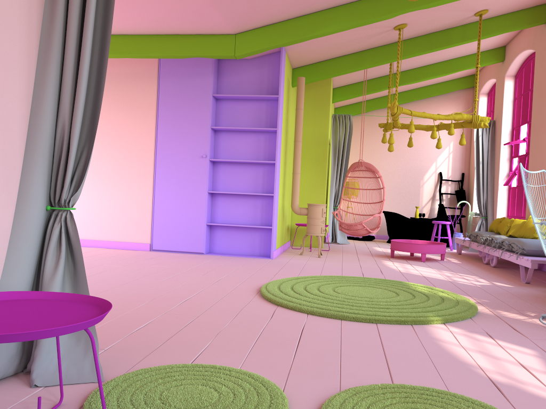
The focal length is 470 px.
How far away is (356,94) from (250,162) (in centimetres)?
393

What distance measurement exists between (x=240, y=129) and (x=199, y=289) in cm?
325

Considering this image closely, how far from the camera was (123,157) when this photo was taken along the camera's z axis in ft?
23.3

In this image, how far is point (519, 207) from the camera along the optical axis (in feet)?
28.8

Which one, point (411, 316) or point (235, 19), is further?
point (235, 19)

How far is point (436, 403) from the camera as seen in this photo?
198 centimetres

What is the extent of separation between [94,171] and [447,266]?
546 centimetres

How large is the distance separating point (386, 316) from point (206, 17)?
13.0ft

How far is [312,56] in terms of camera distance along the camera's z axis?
295 inches

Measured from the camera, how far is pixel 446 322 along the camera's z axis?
3.49 metres

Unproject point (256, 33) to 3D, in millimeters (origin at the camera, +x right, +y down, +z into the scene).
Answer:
(-212, -2231, 5964)

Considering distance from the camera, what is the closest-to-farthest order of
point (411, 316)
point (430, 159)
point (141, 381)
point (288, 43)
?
point (141, 381) → point (411, 316) → point (288, 43) → point (430, 159)

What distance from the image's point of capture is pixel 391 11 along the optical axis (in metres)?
5.71

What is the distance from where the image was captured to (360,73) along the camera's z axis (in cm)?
913

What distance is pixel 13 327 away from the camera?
1.42 metres

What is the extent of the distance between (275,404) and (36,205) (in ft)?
4.63

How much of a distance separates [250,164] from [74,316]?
5580 mm

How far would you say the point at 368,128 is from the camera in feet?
39.0

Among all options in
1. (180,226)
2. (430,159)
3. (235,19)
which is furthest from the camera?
(430,159)

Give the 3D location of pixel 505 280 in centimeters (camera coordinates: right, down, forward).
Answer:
(288, 87, 586)

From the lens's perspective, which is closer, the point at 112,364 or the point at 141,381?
the point at 141,381

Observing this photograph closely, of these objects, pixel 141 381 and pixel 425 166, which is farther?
pixel 425 166

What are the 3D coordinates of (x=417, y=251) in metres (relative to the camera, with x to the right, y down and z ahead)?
(2.25, 0.65, 7.38)
